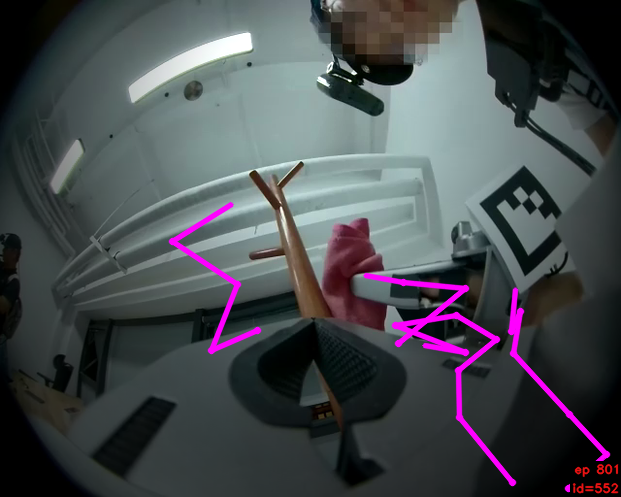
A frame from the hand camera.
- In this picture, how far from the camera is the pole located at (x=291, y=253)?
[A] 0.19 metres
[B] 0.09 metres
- A
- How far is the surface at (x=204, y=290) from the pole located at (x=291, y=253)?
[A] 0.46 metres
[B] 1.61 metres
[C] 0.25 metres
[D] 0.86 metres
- D
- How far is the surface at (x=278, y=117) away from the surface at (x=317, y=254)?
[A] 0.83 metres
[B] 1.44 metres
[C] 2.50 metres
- B
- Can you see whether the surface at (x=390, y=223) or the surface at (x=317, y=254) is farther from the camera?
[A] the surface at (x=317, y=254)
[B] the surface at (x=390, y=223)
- B
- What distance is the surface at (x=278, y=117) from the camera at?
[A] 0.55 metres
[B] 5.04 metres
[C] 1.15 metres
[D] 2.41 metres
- C
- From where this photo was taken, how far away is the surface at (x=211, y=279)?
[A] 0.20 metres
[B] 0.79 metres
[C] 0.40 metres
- B
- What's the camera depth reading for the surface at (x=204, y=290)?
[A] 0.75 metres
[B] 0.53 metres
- A
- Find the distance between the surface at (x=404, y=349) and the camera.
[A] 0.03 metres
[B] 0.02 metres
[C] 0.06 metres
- C
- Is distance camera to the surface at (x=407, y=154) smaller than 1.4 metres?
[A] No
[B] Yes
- B
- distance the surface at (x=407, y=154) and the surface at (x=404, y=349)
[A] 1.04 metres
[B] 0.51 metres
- A
